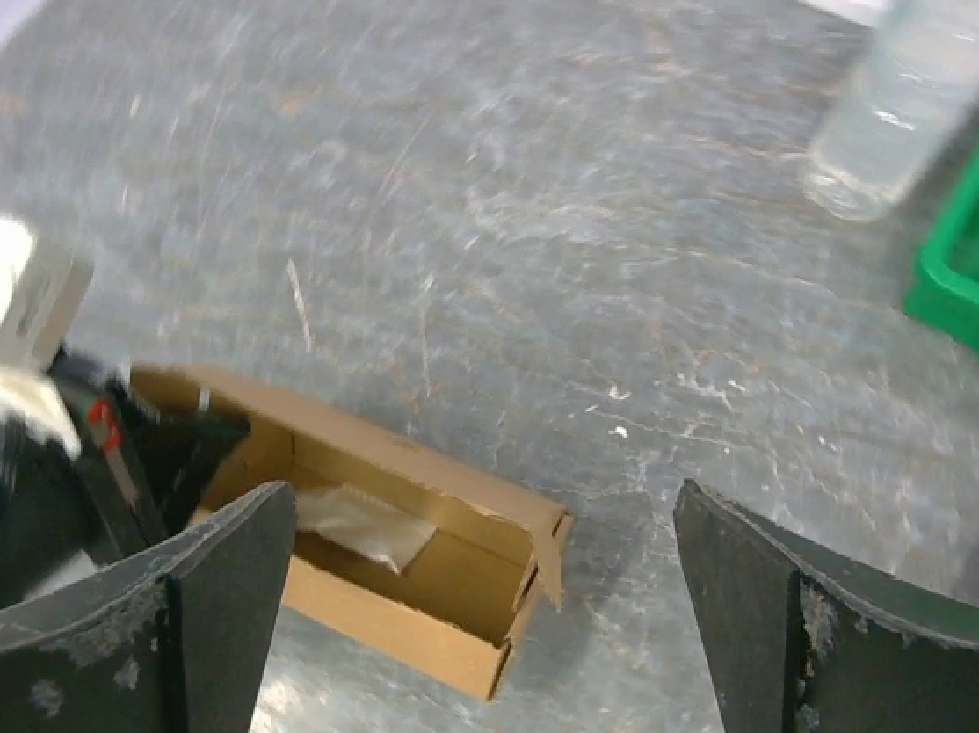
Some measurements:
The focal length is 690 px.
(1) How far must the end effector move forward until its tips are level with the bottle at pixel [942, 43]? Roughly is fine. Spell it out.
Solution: Twenty-six centimetres.
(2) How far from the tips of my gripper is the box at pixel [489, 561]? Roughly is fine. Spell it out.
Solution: Twenty-six centimetres.
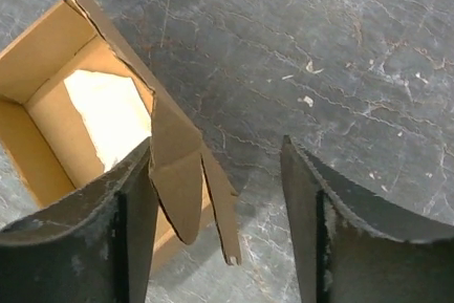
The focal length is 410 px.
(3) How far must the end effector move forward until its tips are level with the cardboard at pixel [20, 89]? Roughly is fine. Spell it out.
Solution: Thirteen centimetres.
